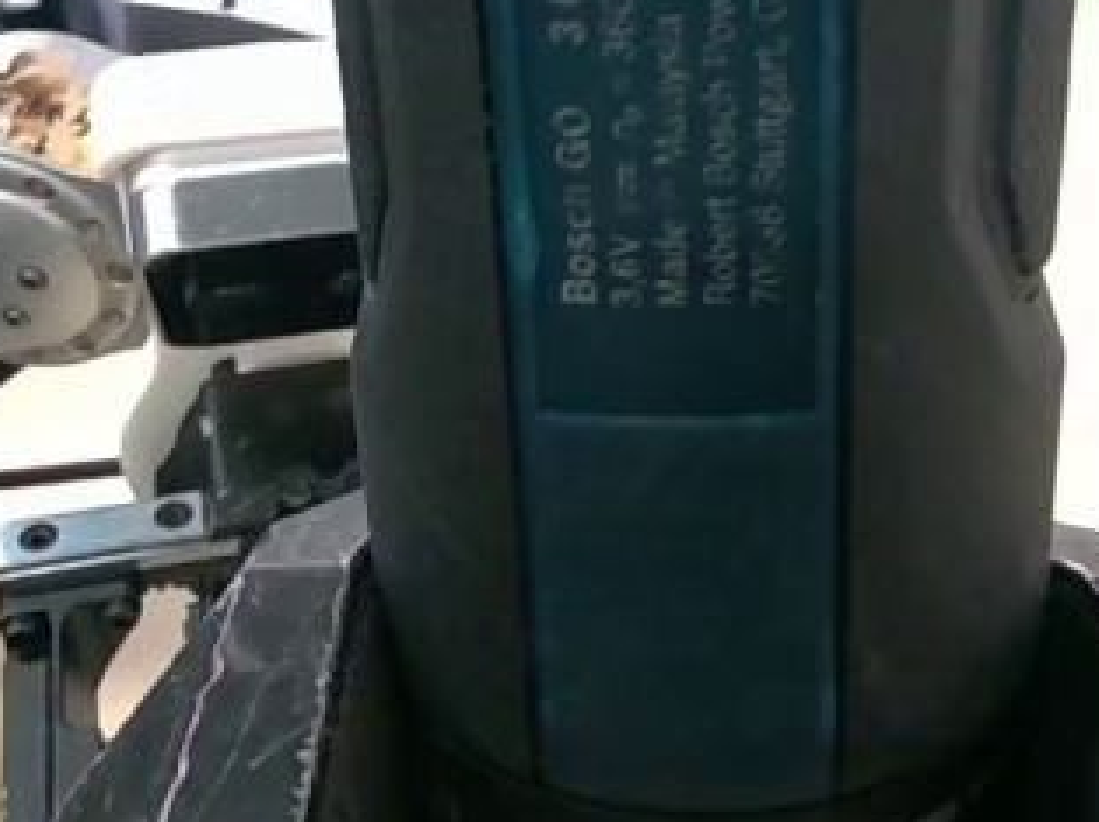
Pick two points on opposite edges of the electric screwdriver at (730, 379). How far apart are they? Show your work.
True span ≈ 3.5 cm
Edge pixels: (358, 379), (1058, 379)
Span in pixels = 1058 − 358 = 700 px
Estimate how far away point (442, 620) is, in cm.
7.1
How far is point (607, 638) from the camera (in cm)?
6.7
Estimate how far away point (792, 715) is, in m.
0.067
